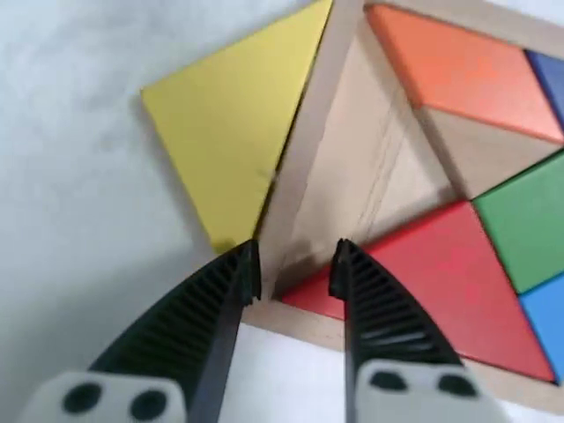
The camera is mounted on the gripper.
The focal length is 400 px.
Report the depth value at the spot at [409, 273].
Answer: It's roughly 13.7cm from the lens.
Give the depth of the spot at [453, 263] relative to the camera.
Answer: Around 13.7cm.
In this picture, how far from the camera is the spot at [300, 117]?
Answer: Depth: 13.8cm.
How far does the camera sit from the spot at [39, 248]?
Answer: Its depth is about 13.8cm.
